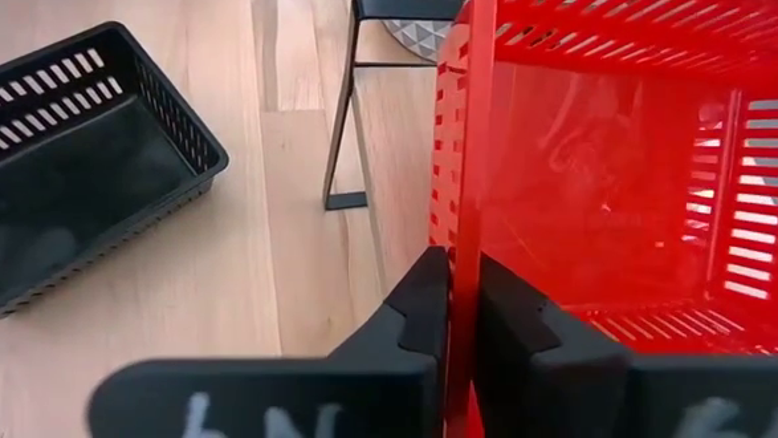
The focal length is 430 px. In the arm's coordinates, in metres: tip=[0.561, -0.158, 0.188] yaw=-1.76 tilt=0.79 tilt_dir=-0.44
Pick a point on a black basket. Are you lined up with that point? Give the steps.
Black basket: at (106, 154)
Spot straight below the gripper: (358, 340)
Offset right in the image ≈ -0.171 m
Offset up in the image ≈ 0.109 m
Image right, in the arm's axes = (cos(yaw), sin(yaw)) = (cos(-1.76), sin(-1.76)) = (-0.188, -0.982)
Image up, in the arm's axes = (-sin(yaw), cos(yaw)) = (0.982, -0.188)
Move = offset right * image right + offset up * image up = -0.171 * (-0.188, -0.982) + 0.109 * (0.982, -0.188) = (0.139, 0.147) m
New position = tip + move = (0.561, -0.158) + (0.139, 0.147) = (0.700, -0.011) m
Length of the move = sqrt(0.139^2 + 0.147^2) = 0.202 m
Lined up (within 0.02 m)? 0.202 >= 0.02, so no
